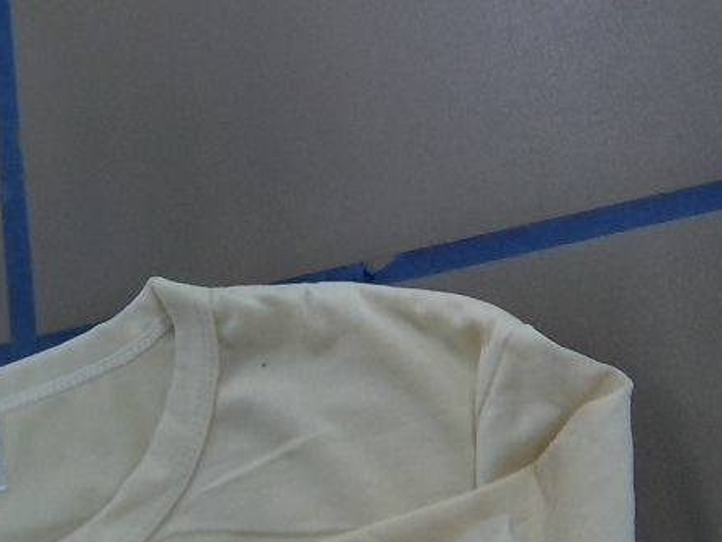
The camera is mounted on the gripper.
Input: What is the depth value of the spot at <108, 344>?
Output: roughly 0.274 m
Input: What's the camera depth reading for the spot at <552, 56>?
Output: roughly 0.271 m
Input: Range to the spot at <488, 154>?
Output: roughly 0.268 m
Input: Looking at this photo, what's the depth of the spot at <25, 372>?
Output: roughly 0.276 m
Input: How far off is the spot at <45, 474> from whoever took this picture?
Output: roughly 0.266 m
Input: Estimate the distance from the camera to the spot at <20, 344>.
Output: roughly 0.283 m
Input: How far from the camera would you say the spot at <172, 48> is?
Output: roughly 0.299 m
Input: how far between the spot at <552, 56> and the spot at <108, 344>
Output: roughly 0.190 m
